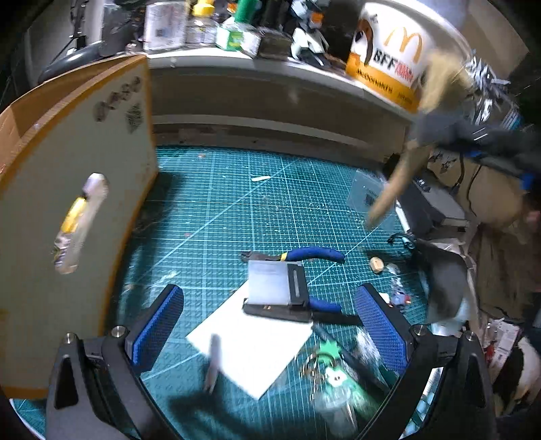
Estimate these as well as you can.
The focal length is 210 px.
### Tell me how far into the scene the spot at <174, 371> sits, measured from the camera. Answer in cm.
13.1 cm

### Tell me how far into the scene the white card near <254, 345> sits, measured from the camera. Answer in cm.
15.8 cm

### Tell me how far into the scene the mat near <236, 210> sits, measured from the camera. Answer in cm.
23.4 cm

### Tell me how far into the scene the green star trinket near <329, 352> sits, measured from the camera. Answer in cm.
15.9 cm

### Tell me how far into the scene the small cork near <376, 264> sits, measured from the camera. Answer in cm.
22.3 cm

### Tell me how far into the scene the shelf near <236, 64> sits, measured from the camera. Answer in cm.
17.2 cm

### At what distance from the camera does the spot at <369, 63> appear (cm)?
17.2 cm

